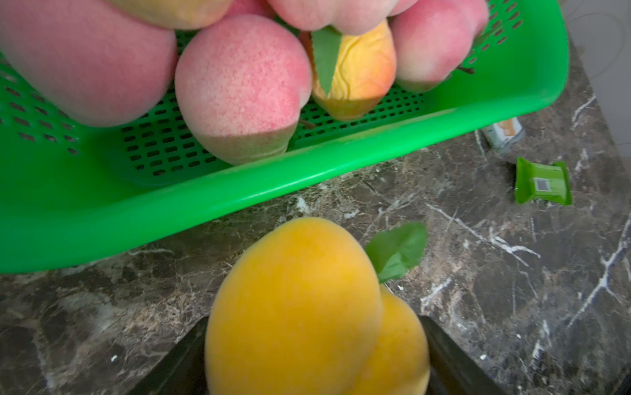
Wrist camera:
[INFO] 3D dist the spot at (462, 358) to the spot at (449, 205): 20.5 cm
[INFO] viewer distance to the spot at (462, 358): 7.1 cm
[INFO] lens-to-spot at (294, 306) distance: 6.6 cm
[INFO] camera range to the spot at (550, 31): 17.4 cm
